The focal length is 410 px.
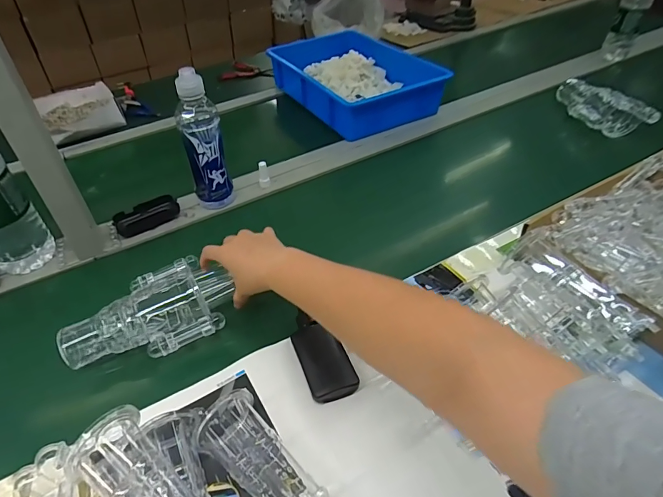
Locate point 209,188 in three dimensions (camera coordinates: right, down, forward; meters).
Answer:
(-0.214, -0.104, 0.690)

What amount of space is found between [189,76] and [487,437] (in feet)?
1.894

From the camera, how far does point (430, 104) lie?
948 mm

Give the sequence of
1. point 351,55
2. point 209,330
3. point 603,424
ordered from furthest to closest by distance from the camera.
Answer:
point 351,55 → point 209,330 → point 603,424

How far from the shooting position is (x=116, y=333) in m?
0.468

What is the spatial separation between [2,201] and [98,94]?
62.9 centimetres

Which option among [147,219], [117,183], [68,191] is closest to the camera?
[68,191]

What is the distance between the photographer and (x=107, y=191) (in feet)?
2.717

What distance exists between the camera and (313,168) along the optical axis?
804 mm

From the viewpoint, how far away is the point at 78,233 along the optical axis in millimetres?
585

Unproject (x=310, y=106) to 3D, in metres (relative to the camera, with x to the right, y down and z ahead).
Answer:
(-0.055, -0.341, 0.978)

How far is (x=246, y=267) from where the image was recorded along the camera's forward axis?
0.458 metres

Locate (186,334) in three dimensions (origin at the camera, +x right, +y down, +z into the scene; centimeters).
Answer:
(-18.1, 10.7, 48.8)

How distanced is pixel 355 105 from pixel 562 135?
0.468 meters

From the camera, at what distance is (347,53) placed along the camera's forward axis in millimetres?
1111

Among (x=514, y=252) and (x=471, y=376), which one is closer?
(x=471, y=376)

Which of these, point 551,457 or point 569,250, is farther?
point 569,250

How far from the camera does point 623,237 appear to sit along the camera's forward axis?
1.837ft

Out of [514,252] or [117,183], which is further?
[117,183]

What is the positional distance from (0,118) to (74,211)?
15.3 centimetres

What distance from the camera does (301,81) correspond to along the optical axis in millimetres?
969

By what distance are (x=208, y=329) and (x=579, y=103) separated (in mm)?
923

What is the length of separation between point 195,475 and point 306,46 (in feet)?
3.561
